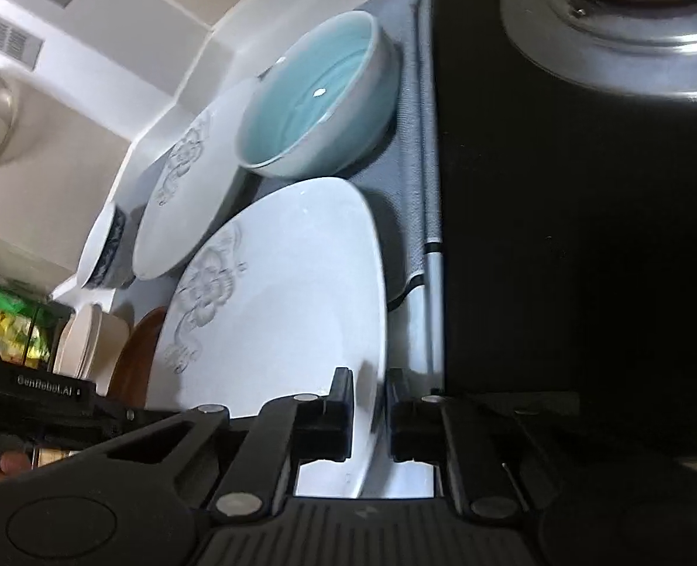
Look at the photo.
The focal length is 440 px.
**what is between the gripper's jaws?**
the edge of a white plate

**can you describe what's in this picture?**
a black gripper is closing on the edge of a white plate with a grey flower pattern, on a kitchen counter with other dishes beside a black stove.

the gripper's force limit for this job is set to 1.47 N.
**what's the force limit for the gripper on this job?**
the gripper's force limit is 1.47 N.

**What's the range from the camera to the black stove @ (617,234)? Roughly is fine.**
14 cm

